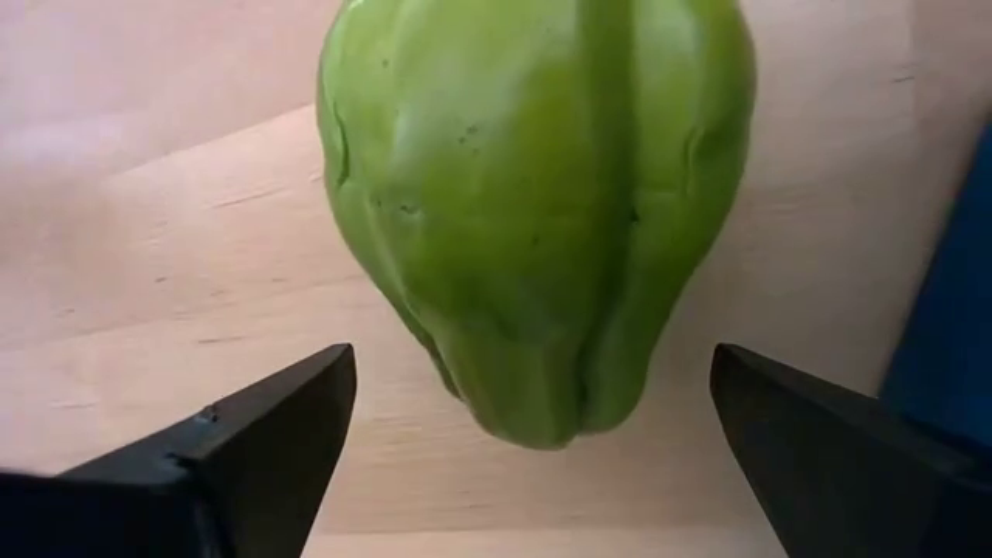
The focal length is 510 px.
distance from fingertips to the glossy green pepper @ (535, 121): 6 cm
